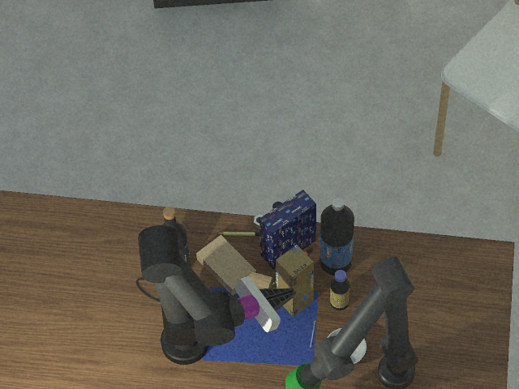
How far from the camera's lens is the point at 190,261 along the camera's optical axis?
14.123 feet

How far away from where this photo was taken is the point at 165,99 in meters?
5.512

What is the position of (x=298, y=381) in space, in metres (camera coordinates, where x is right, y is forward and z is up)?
(0.096, 3.841, -0.458)

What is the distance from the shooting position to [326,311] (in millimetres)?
4214

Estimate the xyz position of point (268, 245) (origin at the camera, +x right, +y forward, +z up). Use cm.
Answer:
(2.3, 420.5, -13.8)

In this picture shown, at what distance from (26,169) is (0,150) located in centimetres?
12.6

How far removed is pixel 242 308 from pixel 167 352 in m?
0.353

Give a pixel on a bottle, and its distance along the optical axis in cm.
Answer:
[340,291], 412.1 cm

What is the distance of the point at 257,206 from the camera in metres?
5.273

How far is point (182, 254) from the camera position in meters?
4.171

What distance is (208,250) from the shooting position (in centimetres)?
427.8

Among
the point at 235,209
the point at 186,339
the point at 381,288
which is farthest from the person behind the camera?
the point at 235,209

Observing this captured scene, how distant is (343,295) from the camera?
414.2 cm

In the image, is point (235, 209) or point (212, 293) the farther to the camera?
point (235, 209)

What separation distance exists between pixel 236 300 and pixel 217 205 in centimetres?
142.6

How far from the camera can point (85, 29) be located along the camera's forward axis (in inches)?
223.68

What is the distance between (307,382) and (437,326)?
20.16 inches

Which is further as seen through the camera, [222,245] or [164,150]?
[164,150]
